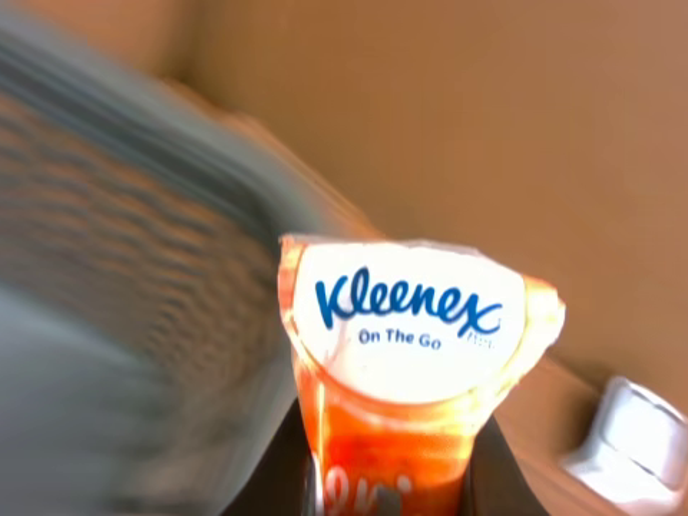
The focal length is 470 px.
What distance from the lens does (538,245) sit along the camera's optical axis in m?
0.552

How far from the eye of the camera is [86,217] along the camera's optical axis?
0.283 metres

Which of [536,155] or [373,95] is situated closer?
[536,155]

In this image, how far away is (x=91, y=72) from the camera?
0.211 m

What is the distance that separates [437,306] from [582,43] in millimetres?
424

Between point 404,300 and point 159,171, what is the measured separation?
0.670 feet

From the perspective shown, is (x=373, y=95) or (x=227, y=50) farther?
(x=227, y=50)

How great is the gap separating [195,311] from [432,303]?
0.926 ft

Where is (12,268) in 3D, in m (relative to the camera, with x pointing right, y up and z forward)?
(-0.248, -0.008, 0.357)

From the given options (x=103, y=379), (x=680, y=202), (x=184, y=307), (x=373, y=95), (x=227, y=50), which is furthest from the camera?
(x=227, y=50)

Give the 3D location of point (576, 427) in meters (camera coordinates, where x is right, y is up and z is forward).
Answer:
(0.308, -0.225, 0.597)

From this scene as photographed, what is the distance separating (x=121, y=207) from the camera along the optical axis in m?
0.267

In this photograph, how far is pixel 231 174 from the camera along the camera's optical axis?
228mm

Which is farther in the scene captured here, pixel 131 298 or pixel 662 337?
pixel 662 337

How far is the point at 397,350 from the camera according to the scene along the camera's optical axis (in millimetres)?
66

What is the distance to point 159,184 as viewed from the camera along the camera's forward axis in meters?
0.245

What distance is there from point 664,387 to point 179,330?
2.042 feet

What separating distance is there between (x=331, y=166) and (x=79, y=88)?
0.427m

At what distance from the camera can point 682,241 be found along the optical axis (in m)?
0.462

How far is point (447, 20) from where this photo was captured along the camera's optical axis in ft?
1.432

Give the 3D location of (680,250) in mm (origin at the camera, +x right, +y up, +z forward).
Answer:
(353, 8, 469)

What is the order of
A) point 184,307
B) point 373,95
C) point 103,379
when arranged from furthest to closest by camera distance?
point 373,95 > point 103,379 > point 184,307

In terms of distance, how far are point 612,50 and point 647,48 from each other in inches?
1.00
